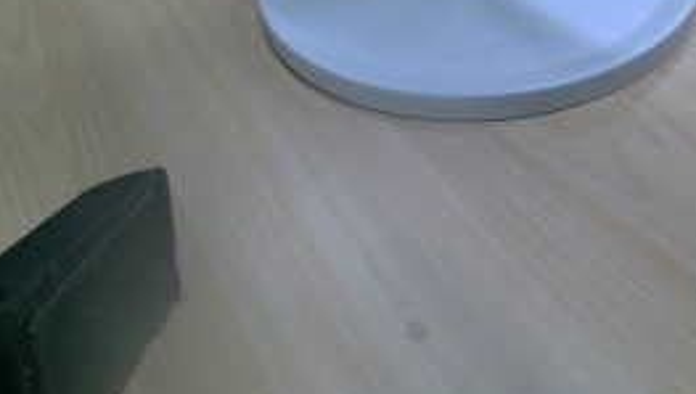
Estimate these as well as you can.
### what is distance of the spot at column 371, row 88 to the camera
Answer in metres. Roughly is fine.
It's roughly 0.22 m from the lens.

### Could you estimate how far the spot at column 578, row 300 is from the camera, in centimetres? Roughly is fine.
Roughly 16 cm.

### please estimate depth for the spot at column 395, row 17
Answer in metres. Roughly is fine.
I'd estimate 0.24 m.

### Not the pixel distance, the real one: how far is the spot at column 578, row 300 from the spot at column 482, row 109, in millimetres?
Somewhere around 78 mm.

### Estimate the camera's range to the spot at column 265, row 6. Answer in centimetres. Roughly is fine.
Somewhere near 27 cm.

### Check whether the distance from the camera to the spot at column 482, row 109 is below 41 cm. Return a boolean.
true

